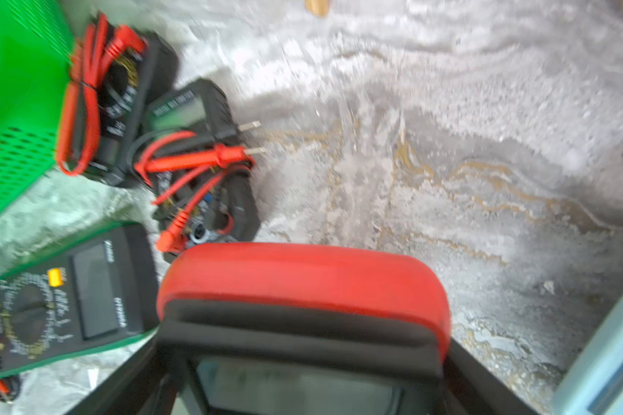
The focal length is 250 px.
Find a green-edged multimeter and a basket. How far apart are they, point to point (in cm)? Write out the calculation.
Green-edged multimeter: pixel (70, 305), depth ≈ 19.8 cm
Basket: pixel (16, 54), depth ≈ 17.0 cm
Difference in the image plane ≈ 17.3 cm
Depth difference = 19.8 - 17.0 = 2.8 cm
Distance = sqrt(difference in the image plane^2 + depth difference^2) = sqrt(17.3^2 + 2.8^2) = 17.5 cm
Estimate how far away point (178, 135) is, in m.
0.163
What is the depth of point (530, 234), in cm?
15.2
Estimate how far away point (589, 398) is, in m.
0.105
